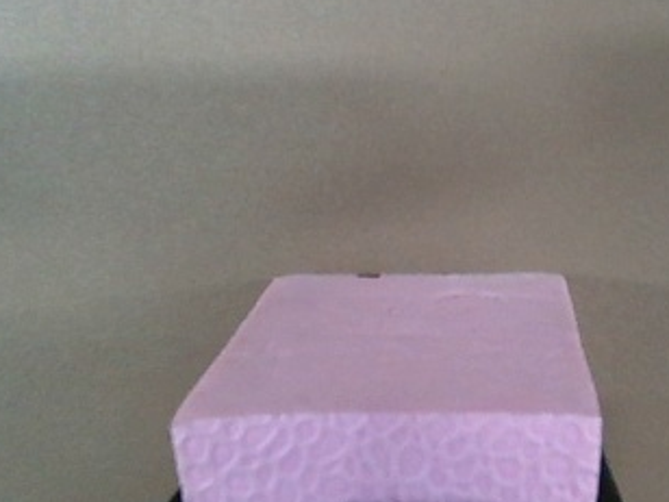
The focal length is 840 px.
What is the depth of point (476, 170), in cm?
16.3
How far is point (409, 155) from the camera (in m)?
0.163
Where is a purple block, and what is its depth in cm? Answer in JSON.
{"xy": [385, 442], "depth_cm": 11.4}
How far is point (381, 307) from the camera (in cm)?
15.1
